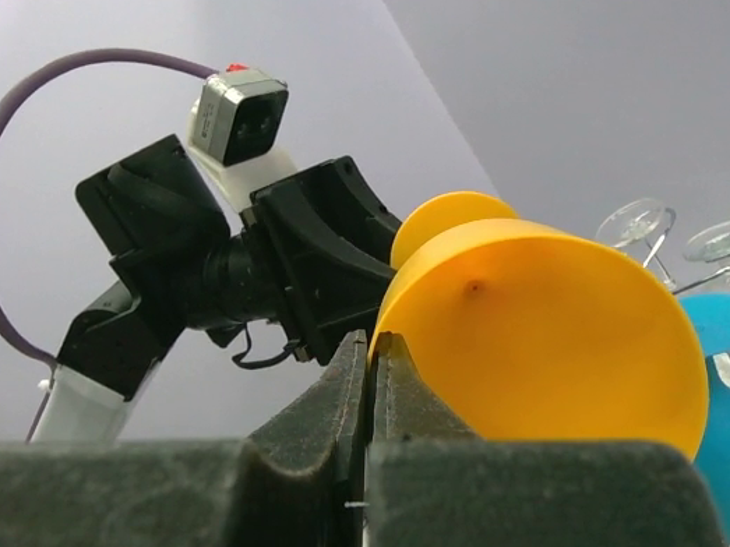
which is nearer, the spot at pixel (485, 292) or the spot at pixel (253, 34)
A: the spot at pixel (485, 292)
B: the spot at pixel (253, 34)
A: the spot at pixel (485, 292)
Is the spot at pixel (43, 251) nearer than 100cm to the camera or not?
A: No
B: Yes
B: Yes
How far away does the spot at pixel (268, 410) sit from the point where this was shot?
A: 87.3cm
B: 131.1cm
A: 87.3cm
